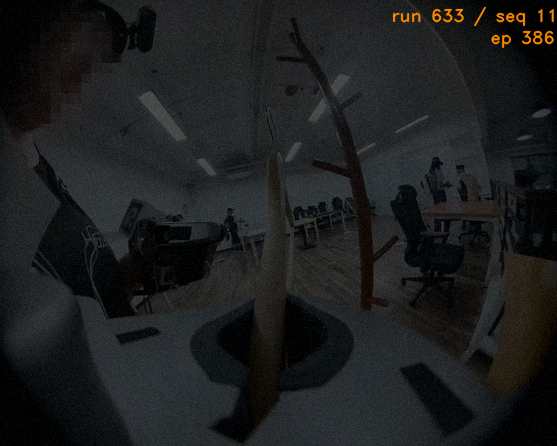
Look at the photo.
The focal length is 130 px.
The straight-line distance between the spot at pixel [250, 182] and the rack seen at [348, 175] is 5.10 metres.
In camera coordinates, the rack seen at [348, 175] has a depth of 0.27 metres.
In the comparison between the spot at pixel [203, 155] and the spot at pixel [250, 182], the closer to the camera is the spot at pixel [203, 155].
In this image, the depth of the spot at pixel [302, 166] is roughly 5.12 metres.
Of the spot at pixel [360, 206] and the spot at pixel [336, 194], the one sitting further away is the spot at pixel [336, 194].
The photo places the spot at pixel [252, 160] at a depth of 4.49 metres.
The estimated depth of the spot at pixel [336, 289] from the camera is 1.47 metres.
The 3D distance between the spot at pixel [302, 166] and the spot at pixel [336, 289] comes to 4.86 metres.
